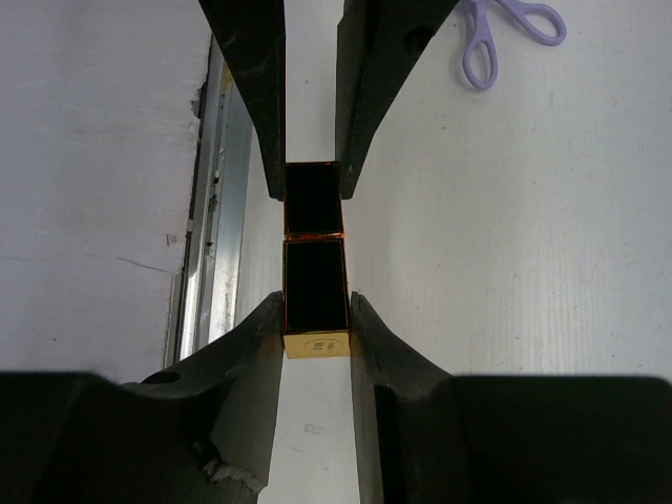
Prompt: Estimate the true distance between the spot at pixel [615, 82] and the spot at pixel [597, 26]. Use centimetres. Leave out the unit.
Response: 4.4

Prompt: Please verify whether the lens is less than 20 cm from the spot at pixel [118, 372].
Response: nope

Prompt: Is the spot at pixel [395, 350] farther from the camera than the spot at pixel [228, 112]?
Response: nope

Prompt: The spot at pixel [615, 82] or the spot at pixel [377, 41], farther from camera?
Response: spot at pixel [615, 82]

